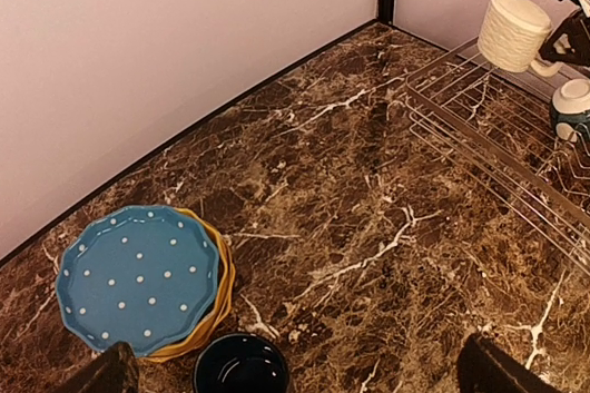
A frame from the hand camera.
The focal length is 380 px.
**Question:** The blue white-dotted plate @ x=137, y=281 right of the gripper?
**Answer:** no

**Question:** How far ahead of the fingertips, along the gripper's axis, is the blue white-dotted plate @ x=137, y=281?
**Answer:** 9.5 inches

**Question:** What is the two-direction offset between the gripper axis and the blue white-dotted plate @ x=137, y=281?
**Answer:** left: 6.9 inches, down: 7.6 inches

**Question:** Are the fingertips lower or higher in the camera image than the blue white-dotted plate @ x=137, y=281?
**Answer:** lower

